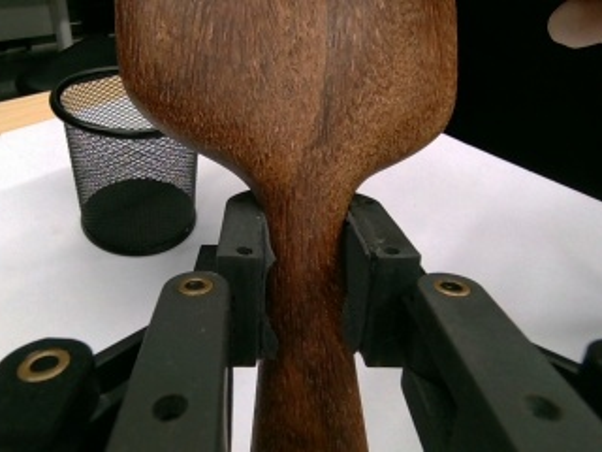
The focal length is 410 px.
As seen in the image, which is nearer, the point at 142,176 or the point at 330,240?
the point at 330,240

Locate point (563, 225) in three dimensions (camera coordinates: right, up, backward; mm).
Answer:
(254, 1, -413)

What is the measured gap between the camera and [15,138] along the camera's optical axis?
13.52 inches

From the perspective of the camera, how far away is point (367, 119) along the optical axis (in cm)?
8.4

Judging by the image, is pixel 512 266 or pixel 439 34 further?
pixel 512 266

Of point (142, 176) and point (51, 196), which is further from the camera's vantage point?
point (51, 196)

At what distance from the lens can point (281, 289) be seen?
81mm

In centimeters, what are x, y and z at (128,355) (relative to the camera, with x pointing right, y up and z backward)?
(-2.9, -2.1, -6.6)

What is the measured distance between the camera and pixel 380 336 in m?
0.075

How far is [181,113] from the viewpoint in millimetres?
78

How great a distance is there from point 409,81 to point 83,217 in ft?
0.818

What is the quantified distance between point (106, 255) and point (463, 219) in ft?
1.004

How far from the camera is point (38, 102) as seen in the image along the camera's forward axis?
429 millimetres

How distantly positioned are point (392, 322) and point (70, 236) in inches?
10.58

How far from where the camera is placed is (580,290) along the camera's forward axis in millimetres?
344

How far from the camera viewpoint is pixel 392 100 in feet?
0.281

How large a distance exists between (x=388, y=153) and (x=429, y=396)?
0.156 feet
